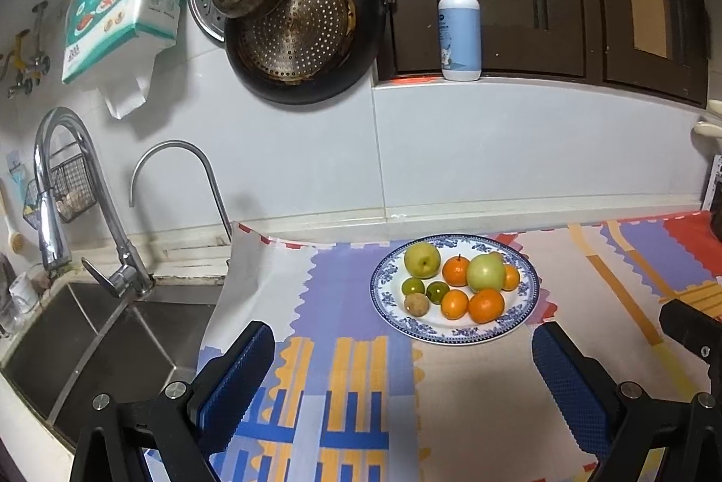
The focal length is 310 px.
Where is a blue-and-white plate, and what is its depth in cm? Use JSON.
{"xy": [433, 326], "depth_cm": 34.2}
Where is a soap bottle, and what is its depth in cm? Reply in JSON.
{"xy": [459, 10], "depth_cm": 34.5}
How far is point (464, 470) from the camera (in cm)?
20.0
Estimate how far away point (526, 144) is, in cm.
44.3
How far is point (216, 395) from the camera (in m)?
0.07
